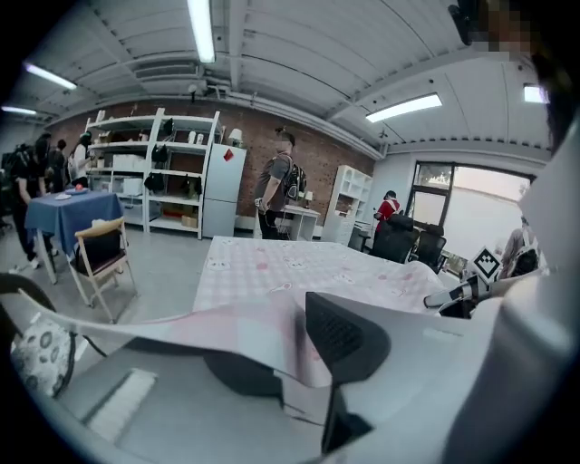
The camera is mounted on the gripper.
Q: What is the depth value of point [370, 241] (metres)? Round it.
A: I'd say 3.29 m.
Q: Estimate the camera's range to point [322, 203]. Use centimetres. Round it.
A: Depth: 307 cm.
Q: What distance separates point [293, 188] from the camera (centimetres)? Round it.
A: Close to 155 cm.
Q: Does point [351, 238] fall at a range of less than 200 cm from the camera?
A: no
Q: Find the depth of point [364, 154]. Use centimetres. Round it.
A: Looks like 299 cm.
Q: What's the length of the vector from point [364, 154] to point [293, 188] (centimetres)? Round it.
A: Roughly 277 cm.
